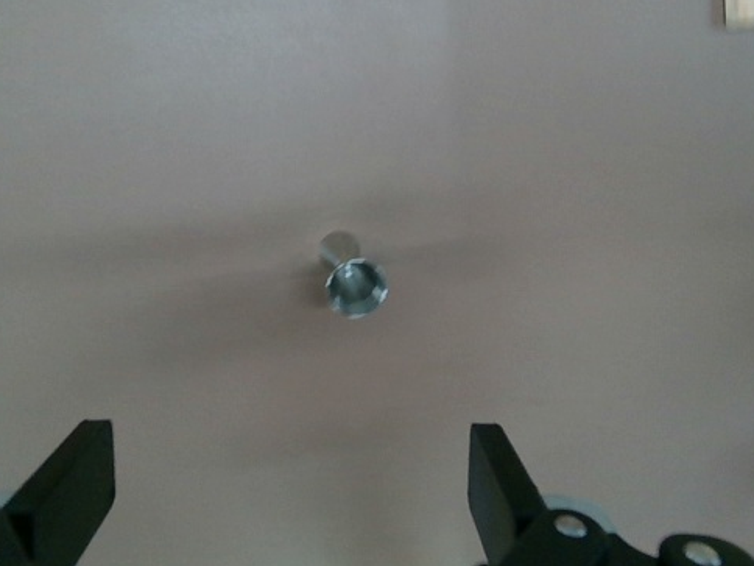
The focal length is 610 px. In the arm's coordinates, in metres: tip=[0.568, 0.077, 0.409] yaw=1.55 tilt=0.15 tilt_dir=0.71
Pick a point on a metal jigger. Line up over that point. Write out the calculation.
Metal jigger: at (355, 283)
Where the gripper would land: (275, 183)
Offset right in the image ≈ 0.065 m
Offset up in the image ≈ -0.075 m
Image right, in the arm's axes = (cos(yaw), sin(yaw)) = (cos(1.55), sin(1.55)) = (0.021, 1.000)
Image up, in the arm's axes = (-sin(yaw), cos(yaw)) = (-1.000, 0.021)
Move = offset right * image right + offset up * image up = 0.065 * (0.021, 1.000) + (-0.075) * (-1.000, 0.021) = (0.076, 0.063) m
Target = tip + move = (0.568, 0.077) + (0.076, 0.063) = (0.644, 0.140) m
Length of the move = sqrt(0.076^2 + 0.063^2) = 0.099 m
Lined up before moving (within 0.02 m)? 0.099 >= 0.02, so no
